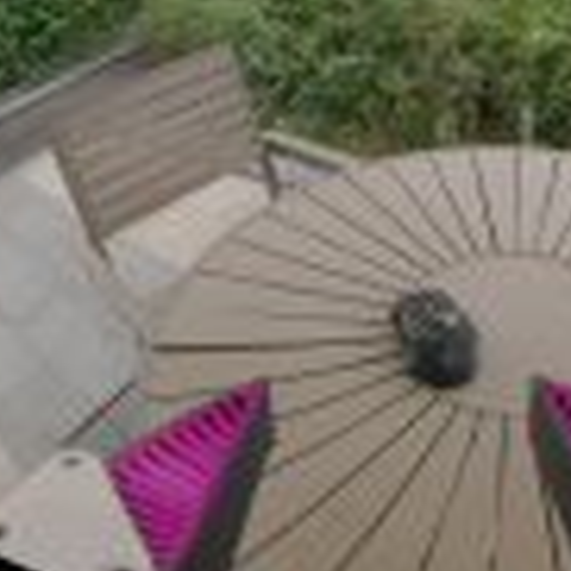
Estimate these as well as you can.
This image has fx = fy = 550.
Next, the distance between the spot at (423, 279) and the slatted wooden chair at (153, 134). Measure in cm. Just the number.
76.1
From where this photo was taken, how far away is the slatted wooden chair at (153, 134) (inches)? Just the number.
45.8
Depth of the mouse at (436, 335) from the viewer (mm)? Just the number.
530
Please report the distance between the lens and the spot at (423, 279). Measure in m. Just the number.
0.648
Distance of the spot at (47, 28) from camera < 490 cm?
yep
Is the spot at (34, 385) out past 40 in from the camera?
yep
